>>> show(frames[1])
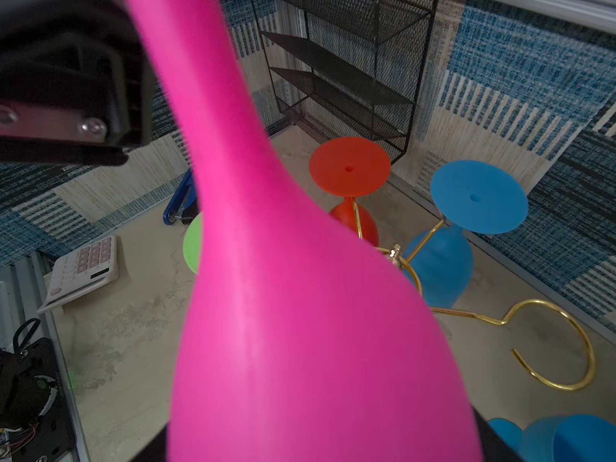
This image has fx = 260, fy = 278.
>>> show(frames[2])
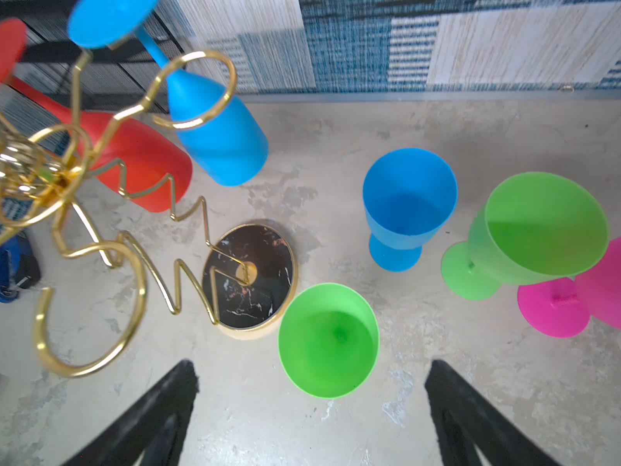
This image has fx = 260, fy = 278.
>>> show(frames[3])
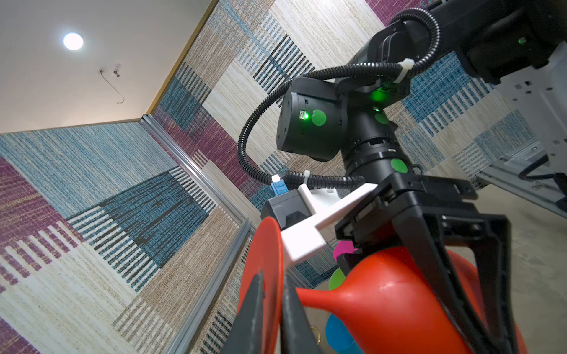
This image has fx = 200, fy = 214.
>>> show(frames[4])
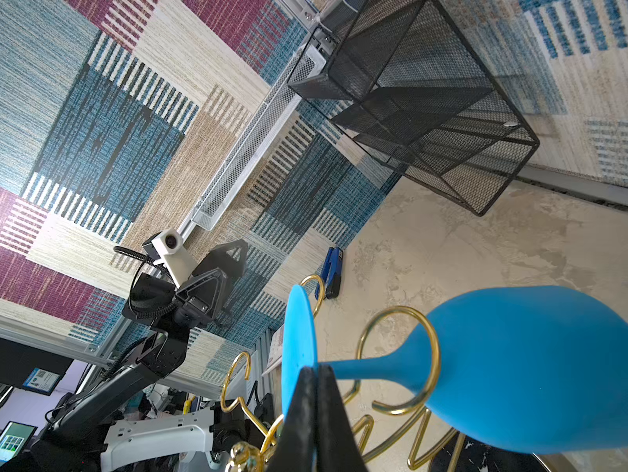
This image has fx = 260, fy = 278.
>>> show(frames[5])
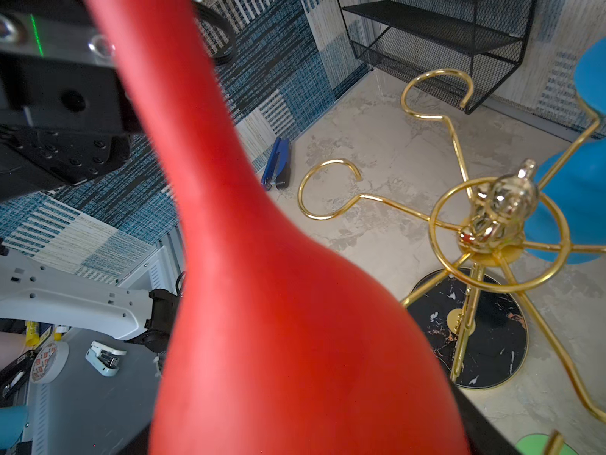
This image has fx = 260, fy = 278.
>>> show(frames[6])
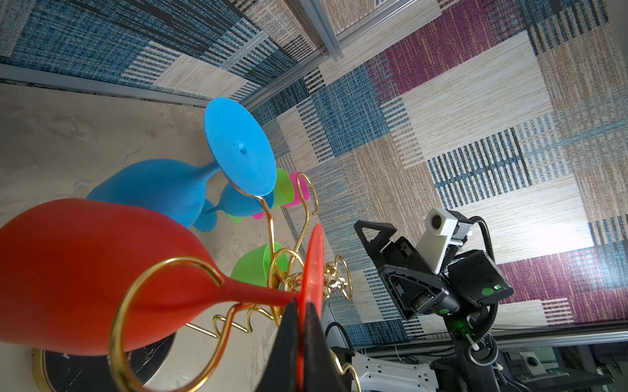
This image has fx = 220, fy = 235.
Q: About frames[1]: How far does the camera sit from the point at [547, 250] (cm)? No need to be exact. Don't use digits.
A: Forty-five centimetres.
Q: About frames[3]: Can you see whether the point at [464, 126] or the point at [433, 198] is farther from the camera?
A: The point at [464, 126].
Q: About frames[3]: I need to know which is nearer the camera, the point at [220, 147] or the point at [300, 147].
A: The point at [300, 147].
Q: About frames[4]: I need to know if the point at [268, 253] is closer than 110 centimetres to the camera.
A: Yep.
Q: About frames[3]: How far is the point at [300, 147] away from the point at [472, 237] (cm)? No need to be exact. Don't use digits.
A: Fourteen centimetres.
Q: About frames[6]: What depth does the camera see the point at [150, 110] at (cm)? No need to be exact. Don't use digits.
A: Forty-seven centimetres.
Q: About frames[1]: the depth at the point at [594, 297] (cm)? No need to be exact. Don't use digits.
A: Forty-two centimetres.
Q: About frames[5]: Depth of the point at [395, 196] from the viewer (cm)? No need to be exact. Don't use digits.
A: Fifty centimetres.
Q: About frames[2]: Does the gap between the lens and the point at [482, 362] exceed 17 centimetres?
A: Yep.
